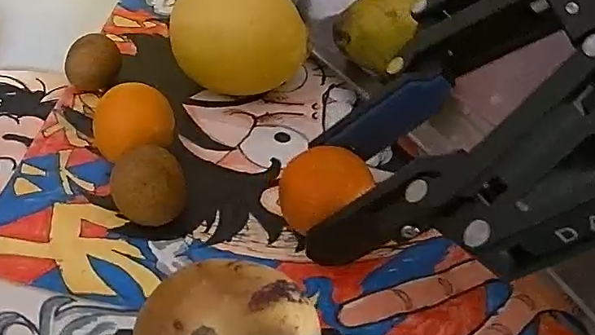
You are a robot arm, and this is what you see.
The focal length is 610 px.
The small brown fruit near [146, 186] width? 1.0in
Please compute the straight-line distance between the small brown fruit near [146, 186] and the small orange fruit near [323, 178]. 2.4in
